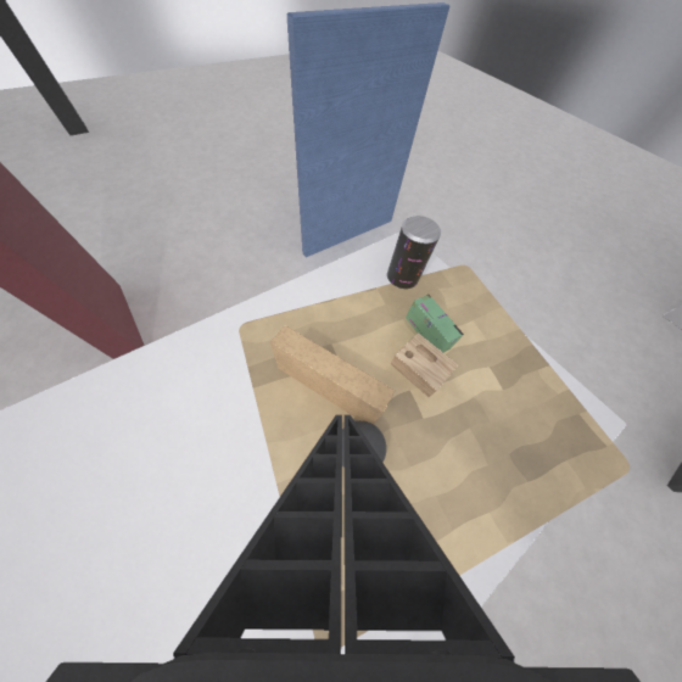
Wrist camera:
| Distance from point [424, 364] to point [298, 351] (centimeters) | 19.8 centimeters |
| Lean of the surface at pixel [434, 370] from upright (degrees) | 90° |
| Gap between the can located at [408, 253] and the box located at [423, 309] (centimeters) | 5.3 centimeters |
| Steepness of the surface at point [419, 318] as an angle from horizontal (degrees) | 89° |
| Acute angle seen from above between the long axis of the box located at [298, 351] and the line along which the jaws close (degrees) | 32° |
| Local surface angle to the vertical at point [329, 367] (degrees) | 90° |
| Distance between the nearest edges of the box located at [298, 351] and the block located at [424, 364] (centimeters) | 7.0 centimeters |
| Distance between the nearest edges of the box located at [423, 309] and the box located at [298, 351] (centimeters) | 13.9 centimeters |
